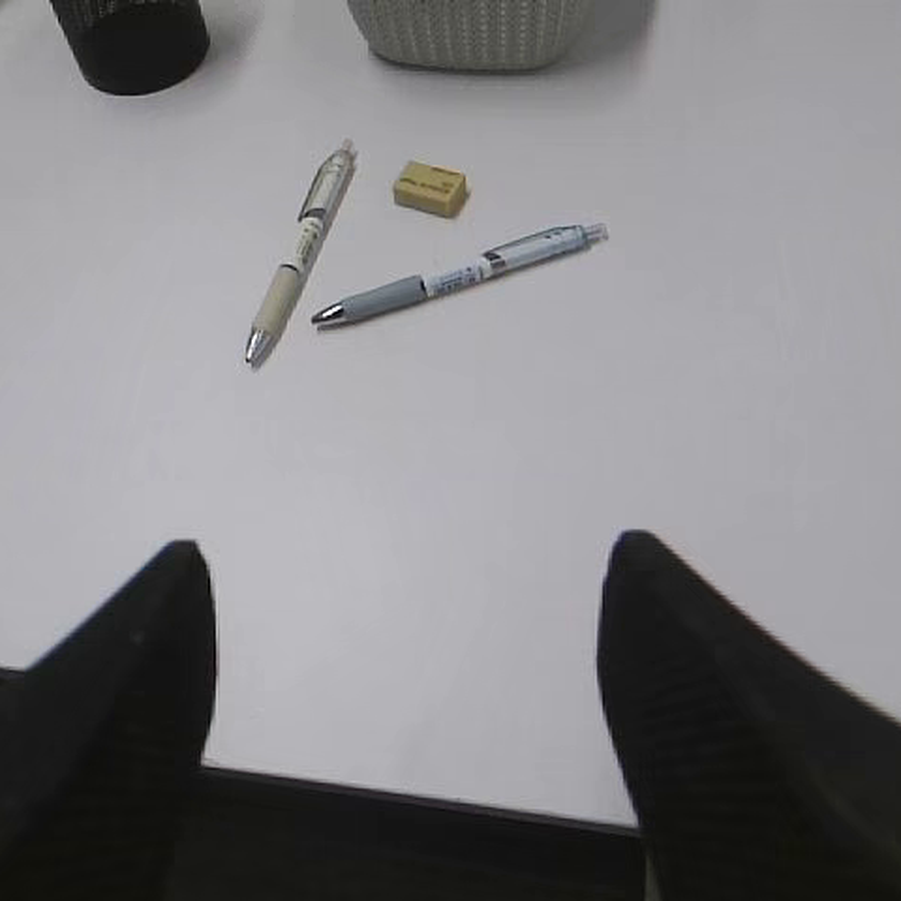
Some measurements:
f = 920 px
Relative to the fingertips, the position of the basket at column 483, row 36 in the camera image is higher.
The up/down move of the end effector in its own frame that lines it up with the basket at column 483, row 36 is 5.3cm up.
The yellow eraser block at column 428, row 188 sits 35.5cm from the gripper's fingertips.
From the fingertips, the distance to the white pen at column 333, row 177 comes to 37.6cm.
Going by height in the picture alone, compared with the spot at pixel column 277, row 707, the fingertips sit higher.
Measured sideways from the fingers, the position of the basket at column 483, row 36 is 4.7cm to the right.
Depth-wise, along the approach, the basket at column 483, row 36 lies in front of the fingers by 41.9cm.
